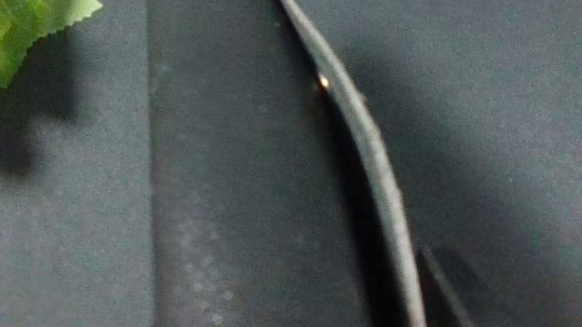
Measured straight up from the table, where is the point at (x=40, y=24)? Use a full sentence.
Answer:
The point at (x=40, y=24) is 0.0 cm above the table.
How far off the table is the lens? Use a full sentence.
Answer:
The lens's height over the table is 24.5 cm.
